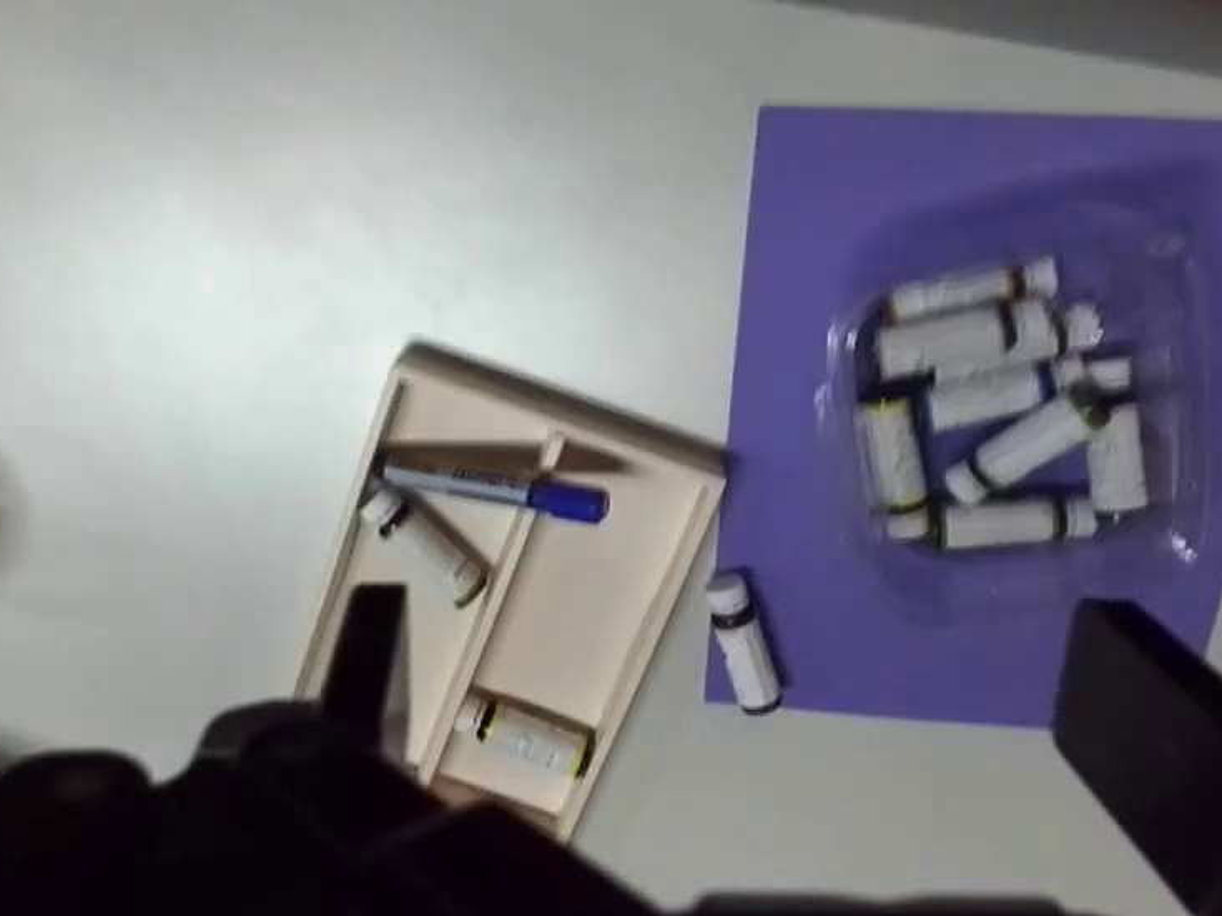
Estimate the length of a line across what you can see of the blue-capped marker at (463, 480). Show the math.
Physical span ≈ 12.2 cm
Edges: (382, 465), (608, 508)
Apparent span = sqrt((608 - 382)^2 + (508 - 465)^2) = 230 px
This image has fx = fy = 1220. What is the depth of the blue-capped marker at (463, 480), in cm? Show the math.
Distance = focal length * physical span / apparent span = 1220 * 12.2 / 230 = 64.7 cm
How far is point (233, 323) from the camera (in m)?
0.64
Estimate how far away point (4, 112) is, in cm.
61.6
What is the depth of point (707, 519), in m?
0.63
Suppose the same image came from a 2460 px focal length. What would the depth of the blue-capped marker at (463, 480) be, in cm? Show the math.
Distance = focal length * physical span / apparent span = 2460 * 12.2 / 230 = 130.5 cm
